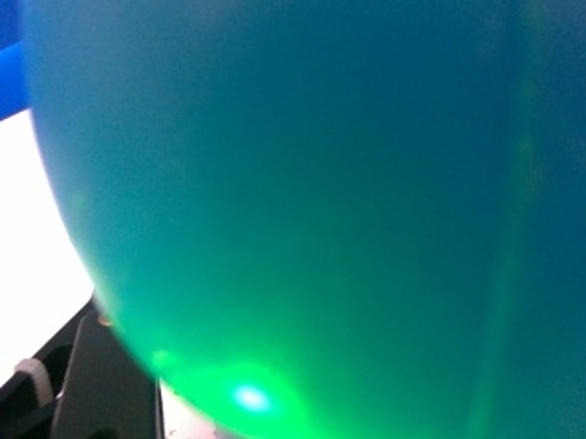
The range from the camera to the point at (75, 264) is 191 mm.
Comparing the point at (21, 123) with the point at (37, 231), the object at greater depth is the point at (21, 123).
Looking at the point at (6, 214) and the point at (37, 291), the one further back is the point at (6, 214).
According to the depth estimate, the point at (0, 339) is 164 mm from the camera.
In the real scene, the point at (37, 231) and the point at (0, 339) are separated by 62 mm, point to point.
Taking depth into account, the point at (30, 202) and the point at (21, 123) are 87 mm apart.
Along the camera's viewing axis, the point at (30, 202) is 219 mm out.
